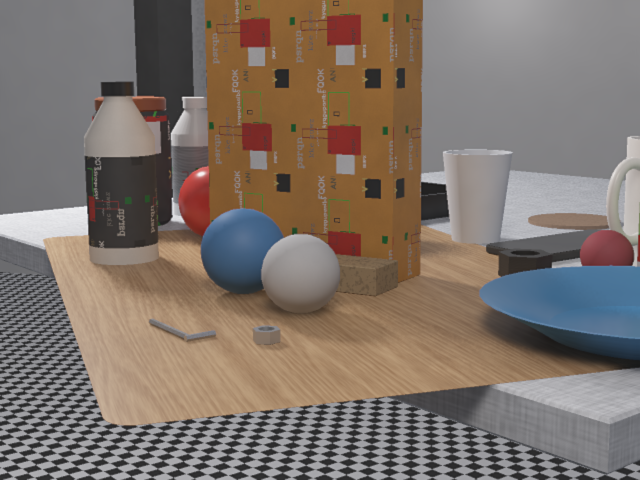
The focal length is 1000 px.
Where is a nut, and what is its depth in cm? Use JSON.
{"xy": [523, 261], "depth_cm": 82.3}
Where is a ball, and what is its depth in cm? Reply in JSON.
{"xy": [238, 249], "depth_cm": 75.2}
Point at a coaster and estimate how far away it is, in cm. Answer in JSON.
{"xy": [570, 221], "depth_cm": 112.2}
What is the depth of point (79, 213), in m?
1.25
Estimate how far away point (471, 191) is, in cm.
99.2
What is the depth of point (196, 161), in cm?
119.8
